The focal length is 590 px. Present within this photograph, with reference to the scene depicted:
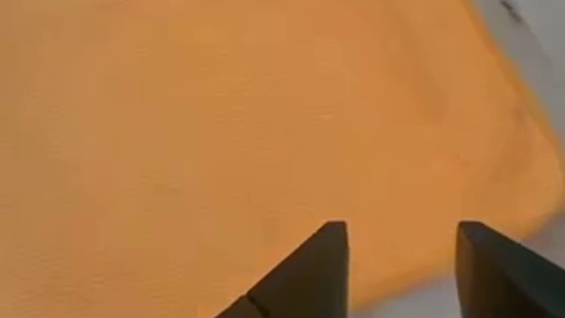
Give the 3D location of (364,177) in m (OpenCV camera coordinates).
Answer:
(0.029, 0.006, 0.205)

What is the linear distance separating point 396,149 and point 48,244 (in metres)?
0.120

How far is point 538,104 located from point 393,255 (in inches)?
3.17

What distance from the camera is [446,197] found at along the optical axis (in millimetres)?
204

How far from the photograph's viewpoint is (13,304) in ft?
0.635

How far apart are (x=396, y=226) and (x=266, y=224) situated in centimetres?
4.5

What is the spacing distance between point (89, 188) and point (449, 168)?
123mm

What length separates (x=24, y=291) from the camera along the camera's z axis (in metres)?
0.195

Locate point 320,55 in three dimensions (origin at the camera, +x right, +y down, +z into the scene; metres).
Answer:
(0.014, -0.038, 0.216)

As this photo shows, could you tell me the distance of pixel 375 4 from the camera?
221 millimetres

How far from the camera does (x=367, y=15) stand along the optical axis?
8.66 inches

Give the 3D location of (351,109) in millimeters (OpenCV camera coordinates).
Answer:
(25, -18, 211)

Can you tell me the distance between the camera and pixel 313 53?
0.216 meters

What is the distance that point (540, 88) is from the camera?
0.215 metres

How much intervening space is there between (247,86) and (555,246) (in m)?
0.123

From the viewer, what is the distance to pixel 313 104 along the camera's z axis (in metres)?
0.211

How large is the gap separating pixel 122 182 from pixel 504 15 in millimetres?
154

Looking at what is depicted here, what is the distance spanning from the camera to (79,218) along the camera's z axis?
200 mm
